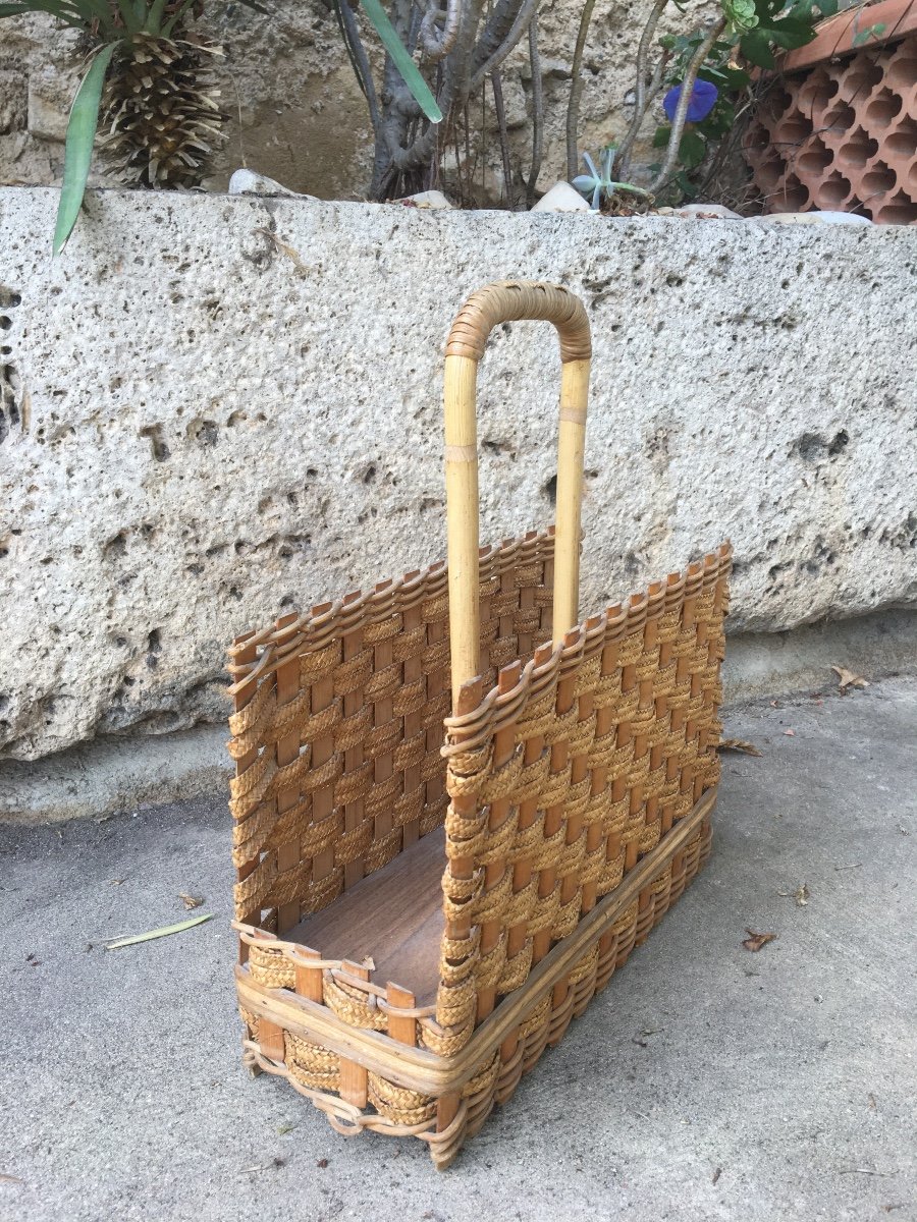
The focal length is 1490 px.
(1) Tell me by how much the surface at (166, 785) is farther from the camera than the bamboo handle at (467, 456).
Solution: 15.1 inches.
(2) Please report the distance between the lens and the woven wicker panel at (575, 781).
Solution: 33.7 inches.
(3) Camera-to-white rock at (813, 219) range?
Solution: 51.3 inches.
